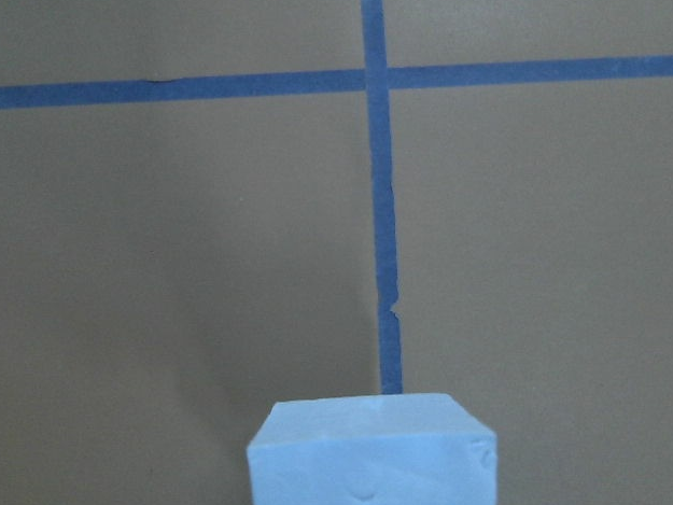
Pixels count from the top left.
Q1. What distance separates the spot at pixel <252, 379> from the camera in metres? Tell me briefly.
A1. Maybe 0.223 m.

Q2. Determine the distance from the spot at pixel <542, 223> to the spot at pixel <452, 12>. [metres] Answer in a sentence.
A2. The distance is about 0.103 m.

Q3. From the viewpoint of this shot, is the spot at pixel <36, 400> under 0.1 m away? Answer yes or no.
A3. No.

